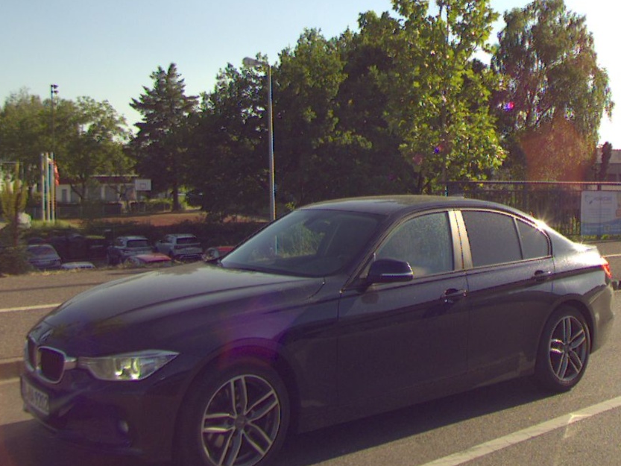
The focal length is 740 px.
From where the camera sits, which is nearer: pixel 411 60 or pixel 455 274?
pixel 455 274

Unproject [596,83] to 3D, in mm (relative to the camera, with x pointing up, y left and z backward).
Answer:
(10038, -20067, -50123)

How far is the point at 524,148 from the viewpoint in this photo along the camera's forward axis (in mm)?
51234

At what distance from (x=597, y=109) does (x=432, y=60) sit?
3830cm

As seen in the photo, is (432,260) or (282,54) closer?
(432,260)

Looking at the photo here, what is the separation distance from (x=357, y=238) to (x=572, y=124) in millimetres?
47979

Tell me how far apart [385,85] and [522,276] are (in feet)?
34.0

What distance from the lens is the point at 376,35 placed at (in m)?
15.3

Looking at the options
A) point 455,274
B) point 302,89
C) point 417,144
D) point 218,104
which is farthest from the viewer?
point 218,104

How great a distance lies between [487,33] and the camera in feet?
52.7

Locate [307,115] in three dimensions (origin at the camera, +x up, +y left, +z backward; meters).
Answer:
(6.07, 0.11, -39.46)

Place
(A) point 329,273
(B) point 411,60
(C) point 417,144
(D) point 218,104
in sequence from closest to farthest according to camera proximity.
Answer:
1. (A) point 329,273
2. (B) point 411,60
3. (C) point 417,144
4. (D) point 218,104

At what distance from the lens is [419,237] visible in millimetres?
5237

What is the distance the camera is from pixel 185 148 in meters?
44.5

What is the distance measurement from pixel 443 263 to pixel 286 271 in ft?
3.69

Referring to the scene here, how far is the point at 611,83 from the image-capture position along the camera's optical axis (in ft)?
170

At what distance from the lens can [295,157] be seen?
145 feet

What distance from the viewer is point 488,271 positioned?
497 centimetres

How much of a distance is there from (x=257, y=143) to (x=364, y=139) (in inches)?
461

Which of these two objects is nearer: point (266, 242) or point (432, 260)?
point (432, 260)

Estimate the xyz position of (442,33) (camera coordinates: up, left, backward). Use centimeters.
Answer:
(388, -269, -1465)

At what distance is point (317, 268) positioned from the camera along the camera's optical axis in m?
4.55

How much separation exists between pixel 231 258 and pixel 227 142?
39.8m
